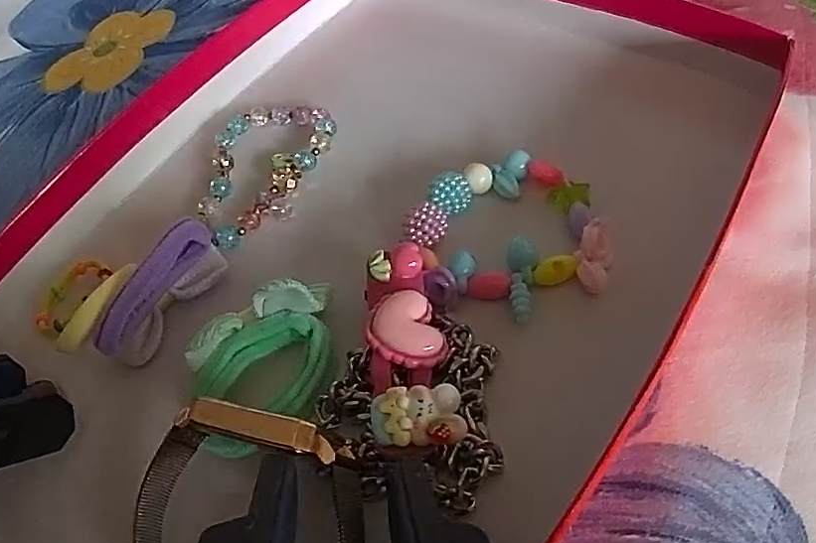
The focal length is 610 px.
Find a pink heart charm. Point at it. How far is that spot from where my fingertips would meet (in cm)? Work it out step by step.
Where the fingertips would meet: at (337, 479), depth: about 12.9 cm
Pink heart charm: at (401, 331), depth: about 13.9 cm
Ahead = object depth - fingertip depth = 13.9 - 12.9 = 1.0 cm
Right of the fingertips: about 1.5 cm
Down from the fingertips: about -3.2 cm
Total distance = sqrt(ahead^2 + right^2 + down^2) = sqrt(1.0^2 + 1.5^2 + (-3.2)^2) = 3.7 cm
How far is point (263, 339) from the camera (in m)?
0.16
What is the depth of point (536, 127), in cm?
18.4
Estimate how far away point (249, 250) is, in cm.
18.8
